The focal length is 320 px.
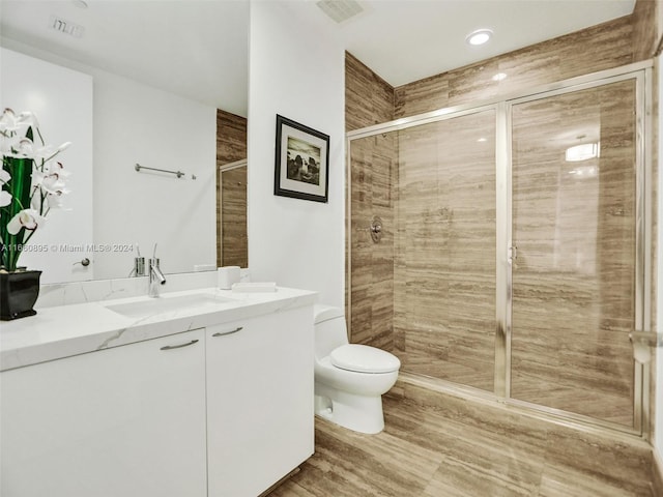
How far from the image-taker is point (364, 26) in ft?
7.12

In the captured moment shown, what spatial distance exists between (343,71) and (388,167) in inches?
31.0

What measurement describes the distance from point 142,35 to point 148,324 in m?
1.27

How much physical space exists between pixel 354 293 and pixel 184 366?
1.58 meters

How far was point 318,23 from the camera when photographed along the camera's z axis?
212 centimetres

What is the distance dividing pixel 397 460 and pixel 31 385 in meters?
1.53

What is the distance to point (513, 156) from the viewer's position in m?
2.02

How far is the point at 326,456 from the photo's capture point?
1646 mm

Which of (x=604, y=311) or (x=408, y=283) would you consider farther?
(x=408, y=283)

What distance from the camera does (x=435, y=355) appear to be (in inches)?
91.2

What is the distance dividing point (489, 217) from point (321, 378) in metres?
1.47

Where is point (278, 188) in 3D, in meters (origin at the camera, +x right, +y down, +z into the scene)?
(-0.32, -0.35, 1.91)

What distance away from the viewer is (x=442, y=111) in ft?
7.38

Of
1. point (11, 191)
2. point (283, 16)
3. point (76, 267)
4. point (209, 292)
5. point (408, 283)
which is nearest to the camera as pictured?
point (11, 191)

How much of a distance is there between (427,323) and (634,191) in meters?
1.40

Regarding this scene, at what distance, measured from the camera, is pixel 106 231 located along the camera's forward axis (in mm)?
1267

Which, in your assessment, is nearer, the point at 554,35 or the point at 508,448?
the point at 508,448

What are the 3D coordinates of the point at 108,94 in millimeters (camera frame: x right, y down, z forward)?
(-885, -610, 1277)

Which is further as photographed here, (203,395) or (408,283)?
(408,283)

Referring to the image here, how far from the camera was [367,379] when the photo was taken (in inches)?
67.1

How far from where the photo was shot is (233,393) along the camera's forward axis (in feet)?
3.85

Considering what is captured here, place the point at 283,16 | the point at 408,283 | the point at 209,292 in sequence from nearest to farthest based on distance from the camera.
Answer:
the point at 209,292 → the point at 283,16 → the point at 408,283

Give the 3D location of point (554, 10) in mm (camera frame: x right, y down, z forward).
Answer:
(1386, -1476, 2000)
